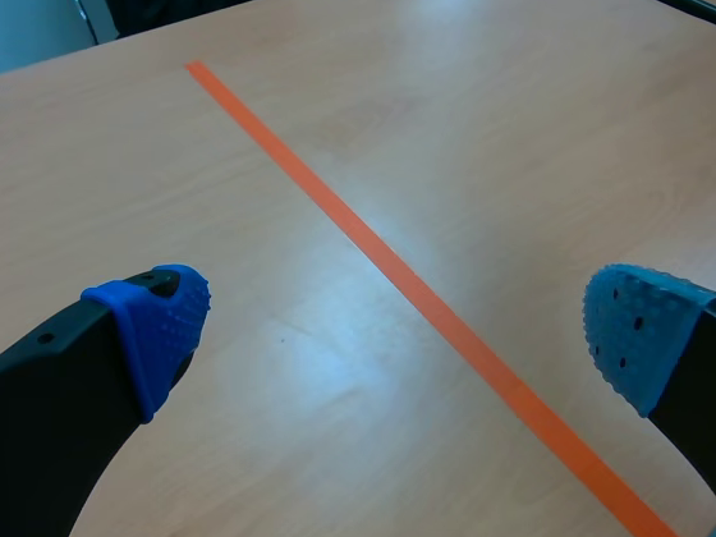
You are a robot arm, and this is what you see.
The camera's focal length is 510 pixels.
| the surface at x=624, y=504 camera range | 27.7 centimeters. |
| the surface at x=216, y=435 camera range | 29.4 centimeters. |
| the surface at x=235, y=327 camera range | 33.5 centimeters. |
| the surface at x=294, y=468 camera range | 28.4 centimeters. |
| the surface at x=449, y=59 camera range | 52.3 centimeters. |
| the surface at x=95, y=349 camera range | 8.0 centimeters. |
